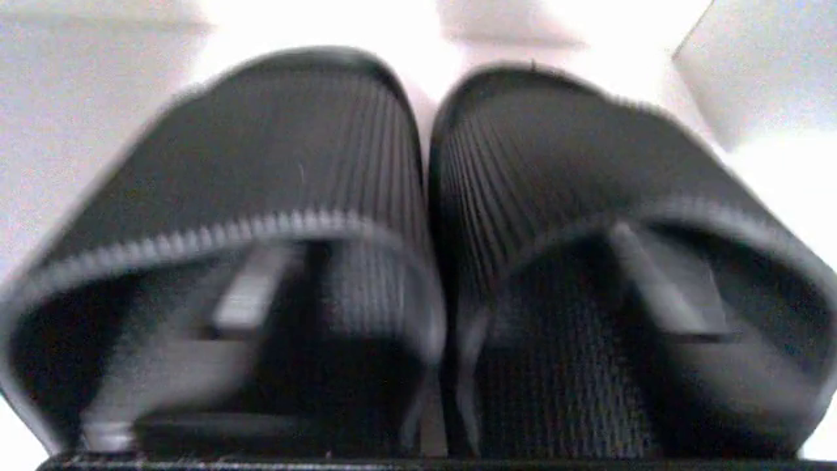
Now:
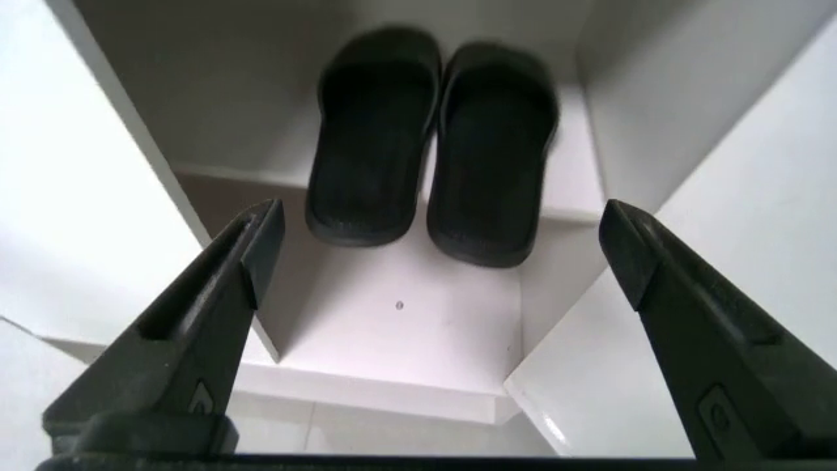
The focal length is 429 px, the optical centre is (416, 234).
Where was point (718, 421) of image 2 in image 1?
on the gripper
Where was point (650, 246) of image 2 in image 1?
on the gripper
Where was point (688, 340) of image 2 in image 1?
on the gripper
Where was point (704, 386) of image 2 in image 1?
on the gripper
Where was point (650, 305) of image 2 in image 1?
on the gripper
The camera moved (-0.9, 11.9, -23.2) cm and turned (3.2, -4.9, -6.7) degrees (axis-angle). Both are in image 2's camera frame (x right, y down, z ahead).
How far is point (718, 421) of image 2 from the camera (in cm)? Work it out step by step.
Match in image 1: it moves with the camera, so can't triangulate
Estimated depth ≈ 8.1 cm
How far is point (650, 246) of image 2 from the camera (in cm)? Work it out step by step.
Match in image 1: it moves with the camera, so can't triangulate
Estimated depth ≈ 10.3 cm
